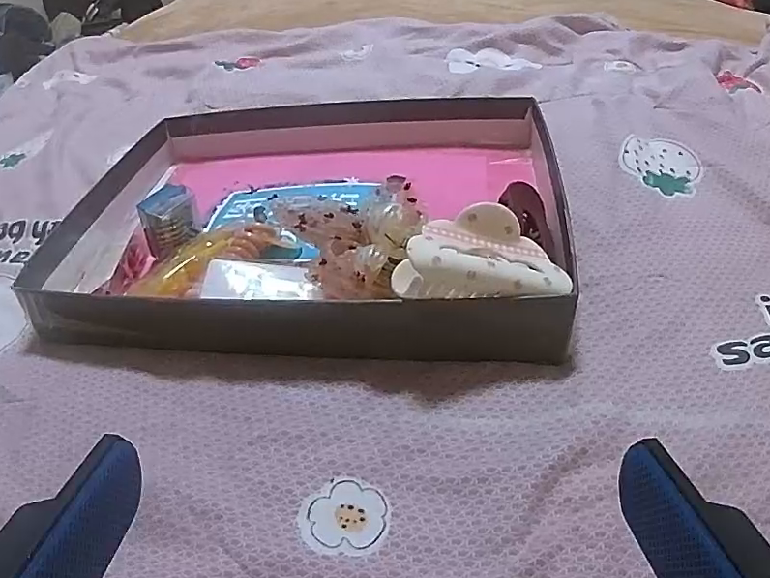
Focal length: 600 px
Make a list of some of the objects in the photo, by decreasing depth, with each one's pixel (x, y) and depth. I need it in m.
1. brown cardboard box: [54, 289], 0.329 m
2. small blue box: [167, 214], 0.329 m
3. white hair claw clip: [483, 253], 0.256 m

